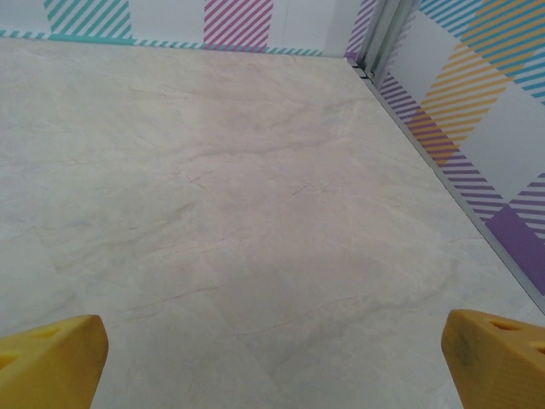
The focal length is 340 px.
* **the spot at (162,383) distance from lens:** 17cm
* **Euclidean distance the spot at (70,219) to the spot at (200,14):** 32cm
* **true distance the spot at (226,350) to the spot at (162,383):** 4cm
